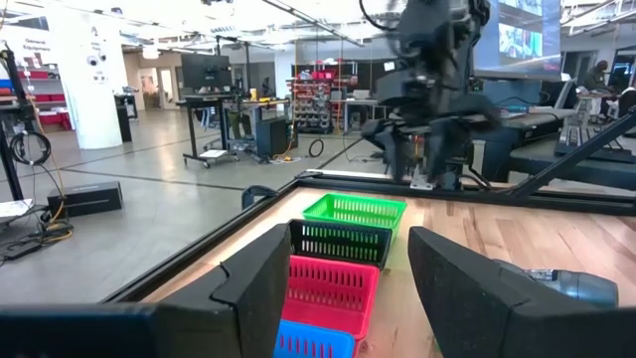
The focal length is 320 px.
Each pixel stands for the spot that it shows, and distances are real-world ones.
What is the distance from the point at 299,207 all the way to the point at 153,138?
4.306 metres

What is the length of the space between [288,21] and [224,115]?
1.740 meters

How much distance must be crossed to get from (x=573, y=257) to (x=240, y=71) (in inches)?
181.39

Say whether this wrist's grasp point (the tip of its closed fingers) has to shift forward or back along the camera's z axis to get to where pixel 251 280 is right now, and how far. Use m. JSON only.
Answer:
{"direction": "back", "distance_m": 0.042}

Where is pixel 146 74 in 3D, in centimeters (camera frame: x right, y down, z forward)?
(-249.1, -154.0, 456.4)

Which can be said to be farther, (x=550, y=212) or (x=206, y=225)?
(x=206, y=225)

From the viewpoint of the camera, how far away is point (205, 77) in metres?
3.358

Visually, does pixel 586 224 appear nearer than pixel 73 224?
Yes

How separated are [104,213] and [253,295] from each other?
9.171 ft

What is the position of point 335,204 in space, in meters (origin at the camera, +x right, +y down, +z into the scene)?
(0.027, 0.042, 0.597)

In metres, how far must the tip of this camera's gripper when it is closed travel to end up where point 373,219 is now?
0.462

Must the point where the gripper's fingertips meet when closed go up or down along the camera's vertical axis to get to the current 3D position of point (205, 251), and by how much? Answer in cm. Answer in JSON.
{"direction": "down", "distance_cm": 8.7}

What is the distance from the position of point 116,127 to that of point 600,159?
4524 millimetres

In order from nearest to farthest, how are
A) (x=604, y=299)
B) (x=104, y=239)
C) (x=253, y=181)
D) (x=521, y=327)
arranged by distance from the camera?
(x=521, y=327), (x=604, y=299), (x=104, y=239), (x=253, y=181)

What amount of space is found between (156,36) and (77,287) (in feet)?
12.845

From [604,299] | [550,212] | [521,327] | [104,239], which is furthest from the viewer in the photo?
[104,239]

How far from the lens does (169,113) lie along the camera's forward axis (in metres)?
5.250

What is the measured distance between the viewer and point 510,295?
62 millimetres

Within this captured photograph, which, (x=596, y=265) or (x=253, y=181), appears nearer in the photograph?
(x=596, y=265)

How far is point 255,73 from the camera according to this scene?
176.20 inches

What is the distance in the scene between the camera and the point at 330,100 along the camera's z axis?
4267 mm

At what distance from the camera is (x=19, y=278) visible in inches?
65.53

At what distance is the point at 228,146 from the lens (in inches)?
141.14

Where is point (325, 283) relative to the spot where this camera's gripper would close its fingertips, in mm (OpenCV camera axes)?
(-5, 100, 264)

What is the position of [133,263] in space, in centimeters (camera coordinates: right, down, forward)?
(-102.7, 44.6, 175.3)

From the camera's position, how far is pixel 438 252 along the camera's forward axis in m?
0.085

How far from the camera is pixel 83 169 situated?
3245mm
